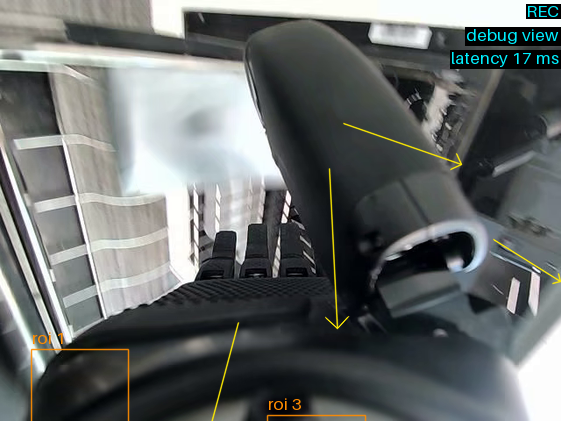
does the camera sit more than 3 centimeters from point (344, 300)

Yes.

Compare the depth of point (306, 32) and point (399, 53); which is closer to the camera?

Point (306, 32).

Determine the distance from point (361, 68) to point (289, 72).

1.9 centimeters.

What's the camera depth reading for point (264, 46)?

8.2 centimeters.

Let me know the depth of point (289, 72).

7.1 centimeters.

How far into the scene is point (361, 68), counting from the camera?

6.3 centimeters.

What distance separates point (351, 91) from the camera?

6.0 centimeters.

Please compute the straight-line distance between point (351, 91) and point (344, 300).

4.6 centimeters.

